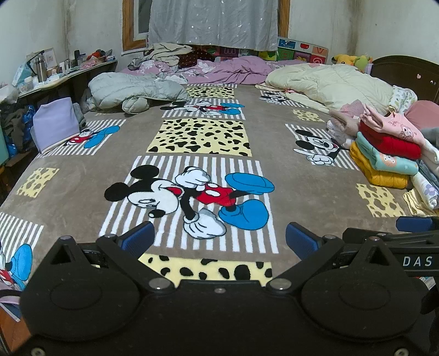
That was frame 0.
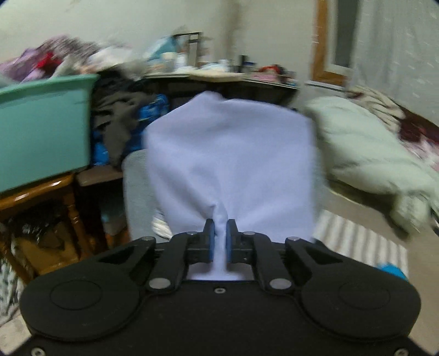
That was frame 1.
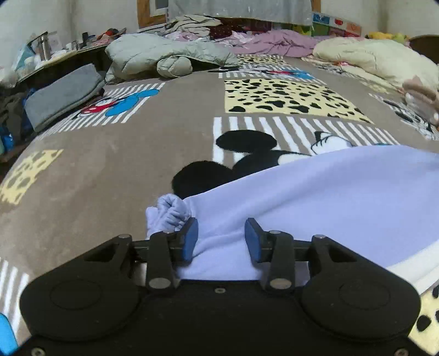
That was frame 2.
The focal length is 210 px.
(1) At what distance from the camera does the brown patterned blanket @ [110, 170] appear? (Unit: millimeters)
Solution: 215
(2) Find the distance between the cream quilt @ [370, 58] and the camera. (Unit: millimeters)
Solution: 669
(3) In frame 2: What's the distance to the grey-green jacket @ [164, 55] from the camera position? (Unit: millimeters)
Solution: 543
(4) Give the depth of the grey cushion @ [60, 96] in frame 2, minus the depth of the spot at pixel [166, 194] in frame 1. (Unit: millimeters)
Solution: 232
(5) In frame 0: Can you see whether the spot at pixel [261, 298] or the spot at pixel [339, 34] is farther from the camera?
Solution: spot at pixel [339, 34]
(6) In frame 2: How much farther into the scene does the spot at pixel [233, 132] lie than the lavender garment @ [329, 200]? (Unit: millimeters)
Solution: 116
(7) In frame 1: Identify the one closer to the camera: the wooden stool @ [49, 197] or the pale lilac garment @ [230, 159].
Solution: pale lilac garment
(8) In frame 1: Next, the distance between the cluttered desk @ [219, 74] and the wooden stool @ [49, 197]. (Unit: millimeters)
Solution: 690
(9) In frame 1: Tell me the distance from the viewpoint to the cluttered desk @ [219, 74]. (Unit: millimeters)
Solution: 635
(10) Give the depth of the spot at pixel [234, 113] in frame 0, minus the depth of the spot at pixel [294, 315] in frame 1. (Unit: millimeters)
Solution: 770
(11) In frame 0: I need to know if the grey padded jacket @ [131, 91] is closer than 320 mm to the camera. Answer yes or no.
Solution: no
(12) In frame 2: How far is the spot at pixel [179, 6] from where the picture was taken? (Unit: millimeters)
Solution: 1116
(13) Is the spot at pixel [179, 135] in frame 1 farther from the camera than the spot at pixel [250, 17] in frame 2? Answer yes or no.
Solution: no
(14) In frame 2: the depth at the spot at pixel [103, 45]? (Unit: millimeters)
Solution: 1006
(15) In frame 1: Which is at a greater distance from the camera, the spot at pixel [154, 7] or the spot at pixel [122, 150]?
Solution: spot at pixel [154, 7]
